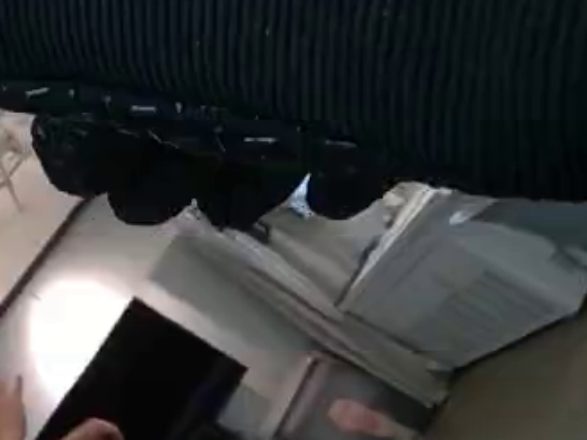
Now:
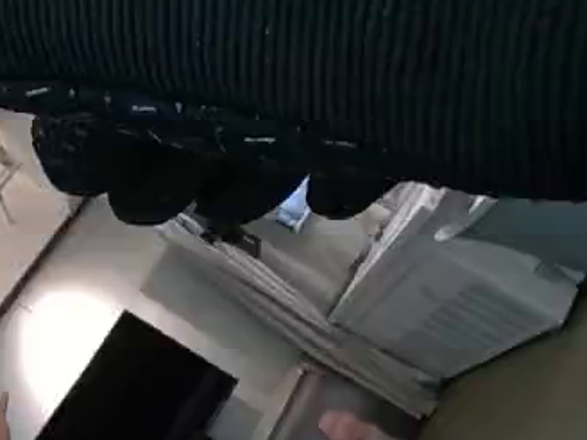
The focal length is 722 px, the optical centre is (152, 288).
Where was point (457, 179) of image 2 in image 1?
on the gripper
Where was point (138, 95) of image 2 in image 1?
on the gripper
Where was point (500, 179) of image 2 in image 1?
on the gripper
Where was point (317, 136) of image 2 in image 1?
on the gripper
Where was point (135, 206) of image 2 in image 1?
on the gripper
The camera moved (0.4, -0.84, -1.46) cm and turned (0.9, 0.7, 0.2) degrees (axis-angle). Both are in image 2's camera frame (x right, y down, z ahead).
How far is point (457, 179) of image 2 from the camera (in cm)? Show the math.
Same point in image 1: it moves with the camera, so can't triangulate
Depth by eye ~ 6.3 cm
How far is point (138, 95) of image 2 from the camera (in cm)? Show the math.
Same point in image 1: it moves with the camera, so can't triangulate
Depth by eye ~ 7.1 cm
